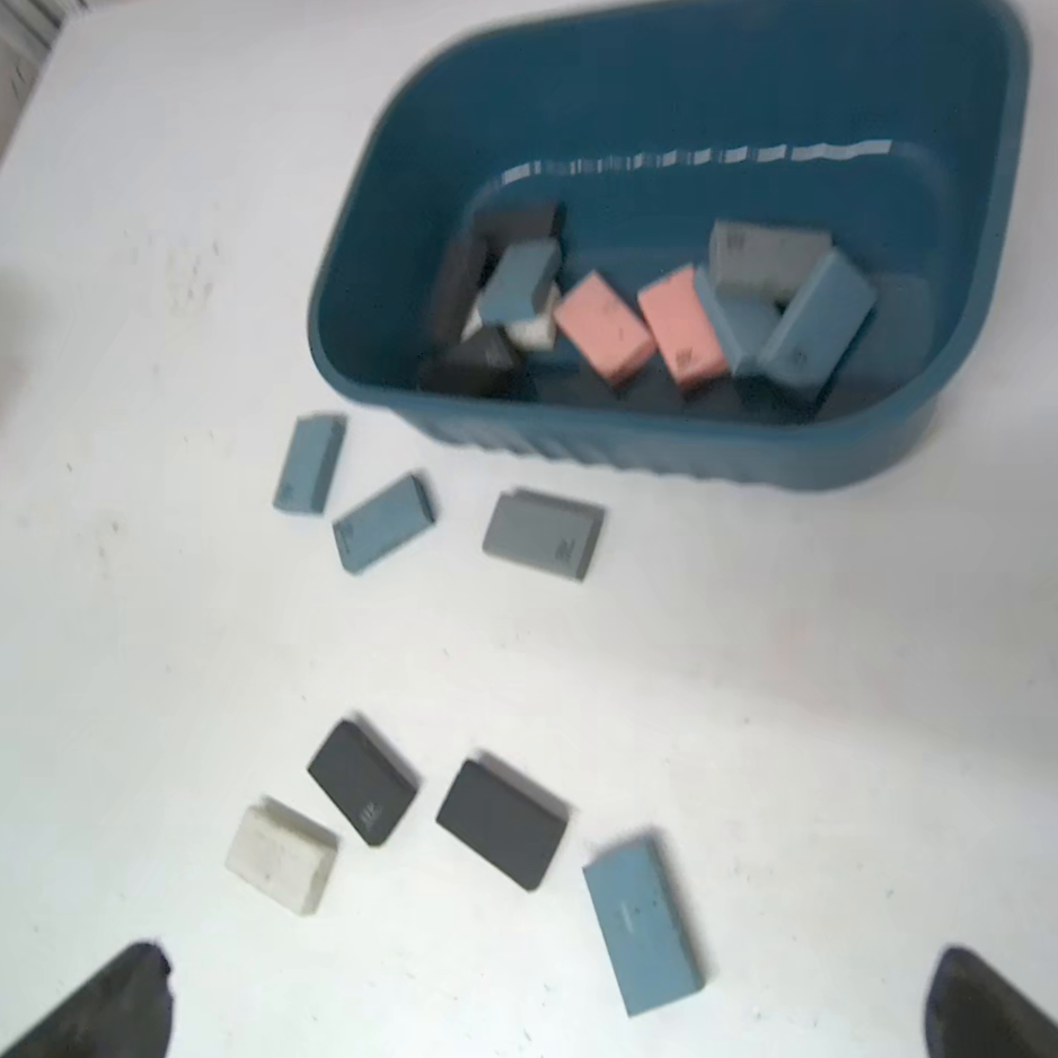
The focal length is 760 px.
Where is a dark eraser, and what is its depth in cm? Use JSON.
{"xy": [356, 772], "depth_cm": 30.4}
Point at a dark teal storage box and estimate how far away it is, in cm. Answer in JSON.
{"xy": [822, 104], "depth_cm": 29.4}
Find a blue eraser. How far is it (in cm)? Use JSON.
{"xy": [634, 908], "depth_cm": 24.7}
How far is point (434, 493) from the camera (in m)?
0.340
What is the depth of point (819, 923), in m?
0.234
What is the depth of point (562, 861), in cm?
27.0
